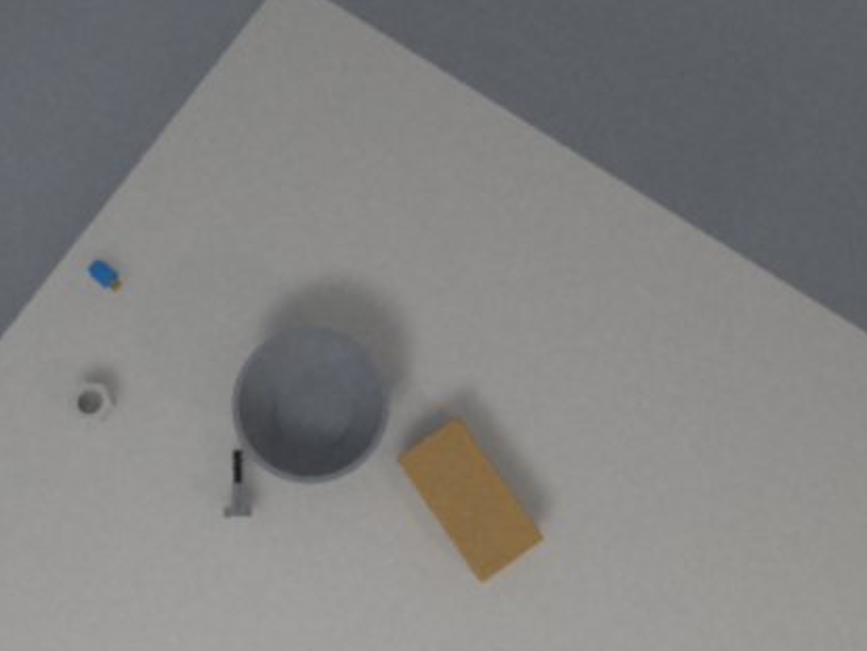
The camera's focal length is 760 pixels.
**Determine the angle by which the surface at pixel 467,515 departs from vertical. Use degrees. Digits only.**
90

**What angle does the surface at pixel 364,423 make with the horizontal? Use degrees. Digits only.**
56

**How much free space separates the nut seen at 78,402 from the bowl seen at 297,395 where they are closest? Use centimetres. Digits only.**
9

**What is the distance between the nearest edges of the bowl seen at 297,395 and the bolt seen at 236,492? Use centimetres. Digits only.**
2

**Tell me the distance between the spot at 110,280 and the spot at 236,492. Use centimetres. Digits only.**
18

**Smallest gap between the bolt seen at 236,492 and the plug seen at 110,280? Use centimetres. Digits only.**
14

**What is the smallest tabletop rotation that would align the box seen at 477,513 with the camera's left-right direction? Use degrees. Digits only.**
55

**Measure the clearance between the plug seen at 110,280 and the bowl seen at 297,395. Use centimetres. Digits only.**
12

